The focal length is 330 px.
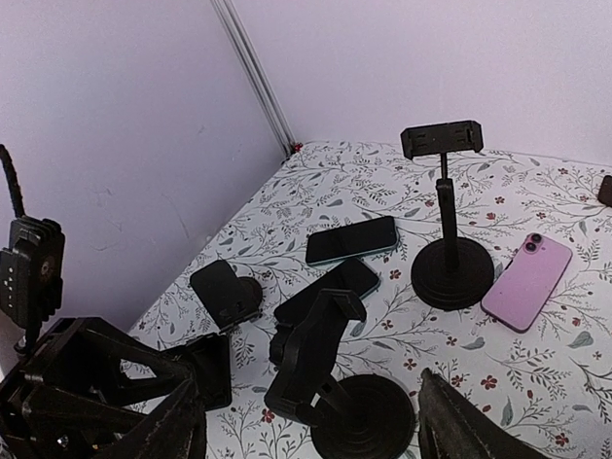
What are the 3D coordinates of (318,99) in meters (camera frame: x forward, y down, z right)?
(0.724, -0.298, 0.029)

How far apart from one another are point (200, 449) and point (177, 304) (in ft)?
1.71

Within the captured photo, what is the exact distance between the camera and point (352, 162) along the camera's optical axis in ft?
2.26

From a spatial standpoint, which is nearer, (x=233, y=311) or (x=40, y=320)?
(x=40, y=320)

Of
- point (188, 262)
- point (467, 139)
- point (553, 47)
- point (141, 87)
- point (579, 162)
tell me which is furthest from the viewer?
point (188, 262)

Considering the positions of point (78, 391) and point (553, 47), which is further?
point (553, 47)

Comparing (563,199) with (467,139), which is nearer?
(467,139)

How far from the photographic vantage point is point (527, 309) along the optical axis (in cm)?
31.8

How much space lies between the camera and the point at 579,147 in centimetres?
42.8

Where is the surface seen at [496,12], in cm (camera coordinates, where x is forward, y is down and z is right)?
(37.6, -33.4, 29.4)

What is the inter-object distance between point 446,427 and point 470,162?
0.57 m

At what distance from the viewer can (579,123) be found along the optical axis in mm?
404

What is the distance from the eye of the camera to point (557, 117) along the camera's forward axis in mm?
425

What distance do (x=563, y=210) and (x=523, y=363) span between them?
0.836 feet

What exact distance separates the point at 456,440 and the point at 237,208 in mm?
775

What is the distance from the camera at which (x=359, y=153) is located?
711 millimetres

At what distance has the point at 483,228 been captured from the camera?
0.44m

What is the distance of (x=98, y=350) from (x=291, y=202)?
0.52 metres

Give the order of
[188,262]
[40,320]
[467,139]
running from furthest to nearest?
1. [188,262]
2. [467,139]
3. [40,320]

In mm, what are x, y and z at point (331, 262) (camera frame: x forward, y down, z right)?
(503, 50, 38)

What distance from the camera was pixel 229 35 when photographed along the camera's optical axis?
2.230ft

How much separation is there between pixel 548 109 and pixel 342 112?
43.4cm

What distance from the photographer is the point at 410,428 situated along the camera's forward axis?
28.0 cm
